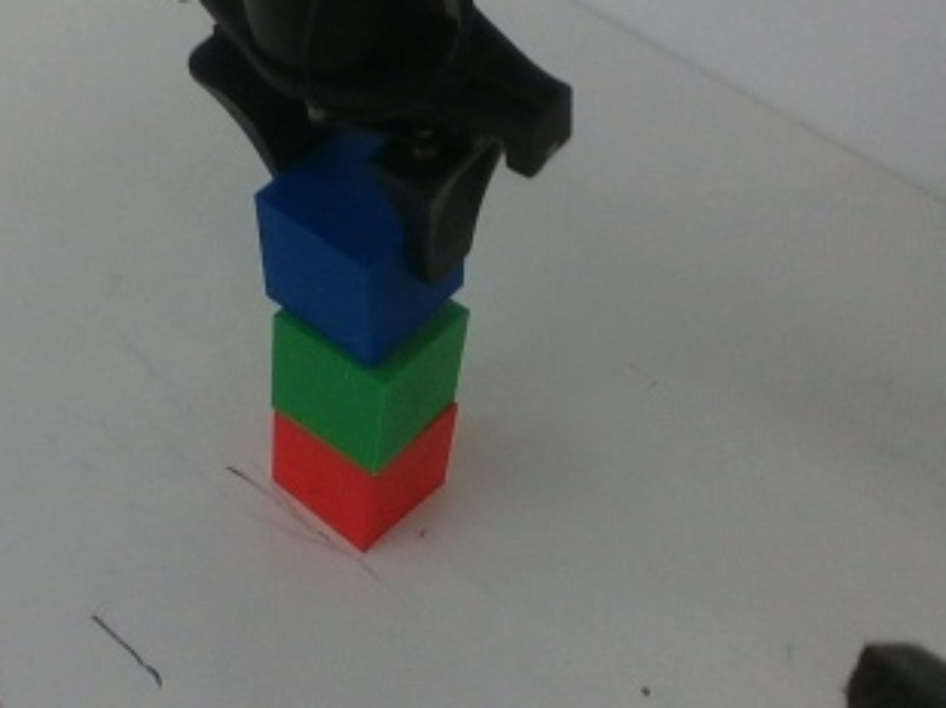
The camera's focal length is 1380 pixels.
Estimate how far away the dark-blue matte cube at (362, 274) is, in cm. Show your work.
True size ≈ 6.9 cm
Opposite edges: (288, 169), (408, 338)
Apparent size = sqrt((408 - 288)^2 + (338 - 169)^2) = 207 px
Distance = focal length * true size / apparent size = 1380 * 6.9 / 207 = 46.0 cm
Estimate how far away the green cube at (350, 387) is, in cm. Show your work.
True size ≈ 6.7 cm
Opposite edges: (273, 387), (456, 387)
Apparent size = 456 - 273 = 183 px
Distance = focal length * true size / apparent size = 1380 * 6.7 / 183 = 50.5 cm
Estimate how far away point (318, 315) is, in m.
0.46
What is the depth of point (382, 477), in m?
0.50
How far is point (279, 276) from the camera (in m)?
0.46
